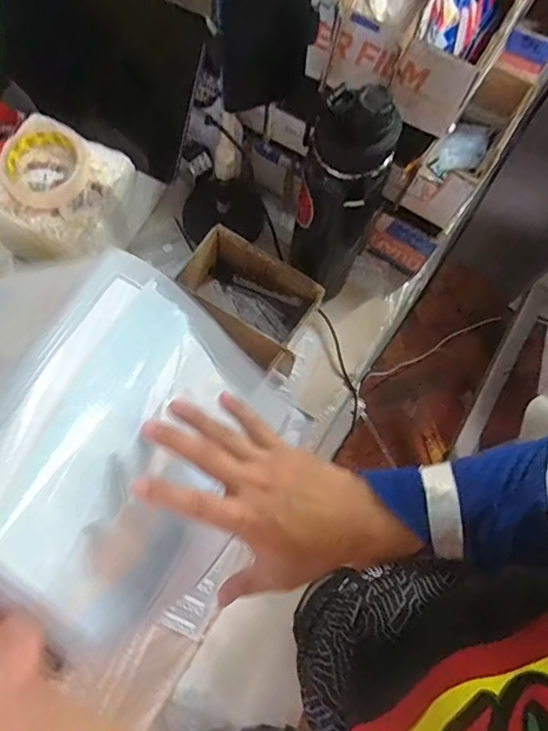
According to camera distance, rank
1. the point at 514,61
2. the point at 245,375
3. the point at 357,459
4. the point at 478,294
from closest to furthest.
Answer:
the point at 245,375 → the point at 514,61 → the point at 357,459 → the point at 478,294

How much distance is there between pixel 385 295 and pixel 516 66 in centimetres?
30.7

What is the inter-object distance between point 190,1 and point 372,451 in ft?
3.563

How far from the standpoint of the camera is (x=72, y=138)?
573 mm

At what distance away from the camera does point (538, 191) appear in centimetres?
131.5

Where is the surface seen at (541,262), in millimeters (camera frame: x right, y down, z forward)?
(733, -274, 1482)

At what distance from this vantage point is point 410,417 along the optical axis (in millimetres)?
1418

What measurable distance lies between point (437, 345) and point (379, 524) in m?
1.243

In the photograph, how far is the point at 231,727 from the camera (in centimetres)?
84.0

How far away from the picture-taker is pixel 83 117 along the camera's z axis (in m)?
0.634

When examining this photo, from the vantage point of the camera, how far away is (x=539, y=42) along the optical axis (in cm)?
63.7

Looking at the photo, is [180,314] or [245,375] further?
[245,375]

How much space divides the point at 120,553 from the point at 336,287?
0.425 meters

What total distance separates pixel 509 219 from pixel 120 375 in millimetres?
1346

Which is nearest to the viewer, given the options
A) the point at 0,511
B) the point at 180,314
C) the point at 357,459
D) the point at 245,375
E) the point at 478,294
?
the point at 0,511

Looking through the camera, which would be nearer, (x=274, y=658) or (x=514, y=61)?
(x=514, y=61)

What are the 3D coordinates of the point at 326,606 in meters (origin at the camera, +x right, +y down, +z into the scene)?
(0.060, 0.280, 0.557)

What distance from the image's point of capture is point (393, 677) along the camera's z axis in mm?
420

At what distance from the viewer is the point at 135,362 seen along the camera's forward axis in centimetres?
41.1

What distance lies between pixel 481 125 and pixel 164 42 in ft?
1.272

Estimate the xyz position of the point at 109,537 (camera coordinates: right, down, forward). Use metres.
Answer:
(-0.124, 0.130, 0.353)

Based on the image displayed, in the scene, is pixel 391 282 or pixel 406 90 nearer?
pixel 406 90

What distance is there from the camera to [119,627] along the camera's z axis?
384mm
